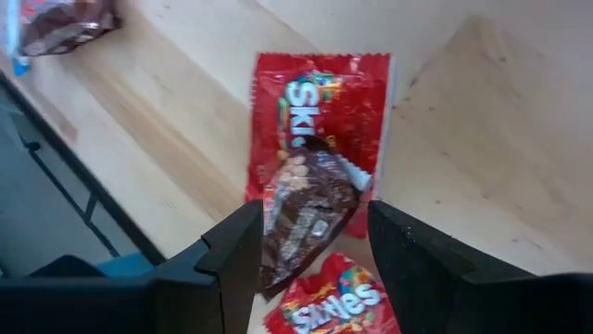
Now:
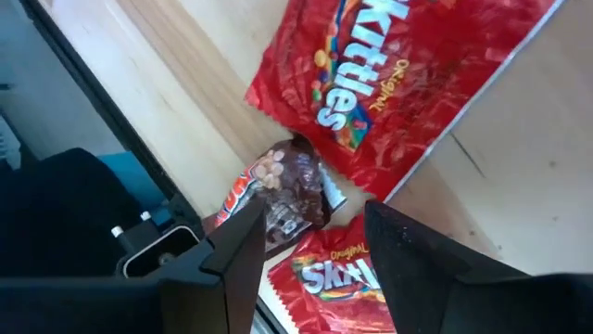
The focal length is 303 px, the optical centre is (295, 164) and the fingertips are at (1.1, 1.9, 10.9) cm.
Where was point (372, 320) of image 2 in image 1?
out of view
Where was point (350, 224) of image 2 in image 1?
[321, 269]
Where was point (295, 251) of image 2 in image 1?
[283, 299]
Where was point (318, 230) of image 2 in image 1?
[299, 278]
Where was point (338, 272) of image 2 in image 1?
[320, 311]
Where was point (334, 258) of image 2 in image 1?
[313, 299]
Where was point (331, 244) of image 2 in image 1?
[310, 289]
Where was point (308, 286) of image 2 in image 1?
[298, 328]
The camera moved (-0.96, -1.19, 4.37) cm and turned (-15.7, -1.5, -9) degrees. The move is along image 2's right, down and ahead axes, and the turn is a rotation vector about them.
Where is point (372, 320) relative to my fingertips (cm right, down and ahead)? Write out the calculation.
Match in image 1: out of view, so can't triangulate
Depth by eye ~ 12.4 cm
Right of the camera = (x - centre x) * depth / focal length = (372 - 295) * 12.4 / 303 = 3.2 cm
Down from the camera = (y - centre y) * depth / focal length = (320 - 164) * 12.4 / 303 = 6.4 cm
From the fingertips = (right, down, depth) - fingertips = (3.2, 6.4, 12.4) - (1.1, 1.9, 10.9) = (2.1, 4.5, 1.5) cm
Between the fingers? no
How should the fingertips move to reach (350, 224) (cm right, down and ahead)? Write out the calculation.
Match in image 1: (321, 269)
Lens distortion: small
Corrected for the turn = (321, 269) rotated by (15.7, 1.5, 9) degrees = (318, 186)
Disparity in y = 186 - 224 = -38 px
Pixels from centre = 186 - 164 = 22 px
Depth = (focal length * move down - pixels from centre * move ahead) / disparity = (303 * (-1.19) - 22 * 4.37) / (-38) = (-360.57 - 96.14) / (-38) = -456.71 / (-38) = 12.0 cm
Right of the camera = (x - centre x) * depth / focal length = (350 - 295) * 12.0 / 303 = 2.2 cm
Down from the camera = (y - centre y) * depth / focal length = (224 - 164) * 12.0 / 303 = 2.4 cm
From the fingertips = (right, down, depth) - fingertips = (2.2, 2.4, 12.0) - (1.1, 1.9, 10.9) = (1.1, 0.5, 1.1) cm
Between the fingers? maybe
